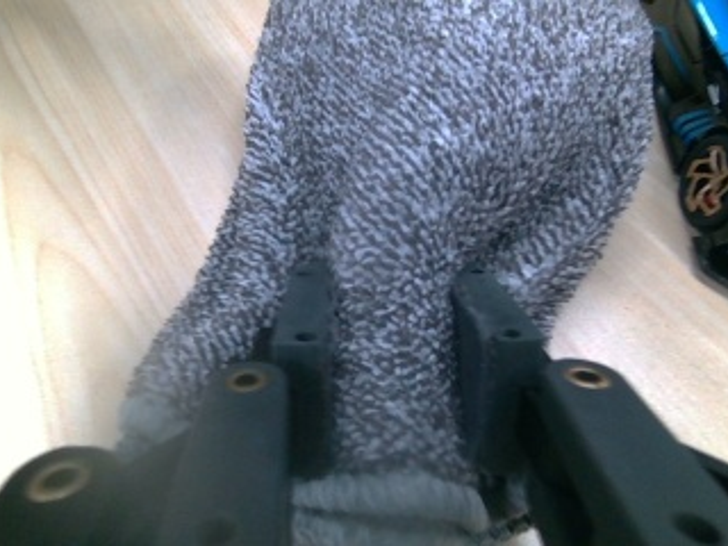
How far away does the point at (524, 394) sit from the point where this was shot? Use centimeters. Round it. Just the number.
7
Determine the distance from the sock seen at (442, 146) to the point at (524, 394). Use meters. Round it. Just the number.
0.04
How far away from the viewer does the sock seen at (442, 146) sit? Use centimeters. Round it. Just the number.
9
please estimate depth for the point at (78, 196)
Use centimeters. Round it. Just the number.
14
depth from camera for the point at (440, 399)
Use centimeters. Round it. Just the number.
8
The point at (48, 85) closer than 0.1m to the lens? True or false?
False
